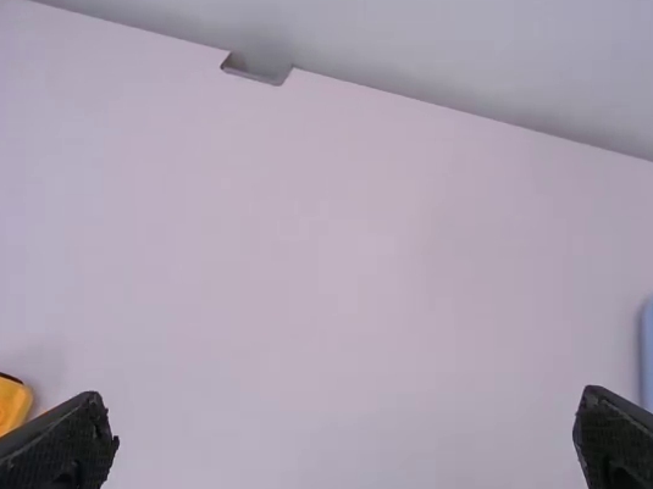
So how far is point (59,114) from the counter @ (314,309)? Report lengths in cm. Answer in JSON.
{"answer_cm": 28.8}
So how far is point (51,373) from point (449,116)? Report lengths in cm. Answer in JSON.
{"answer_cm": 37.3}
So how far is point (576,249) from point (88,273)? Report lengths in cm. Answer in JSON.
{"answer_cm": 35.8}
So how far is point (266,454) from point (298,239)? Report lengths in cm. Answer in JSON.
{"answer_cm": 14.9}
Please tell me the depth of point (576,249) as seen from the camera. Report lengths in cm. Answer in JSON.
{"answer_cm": 36.1}
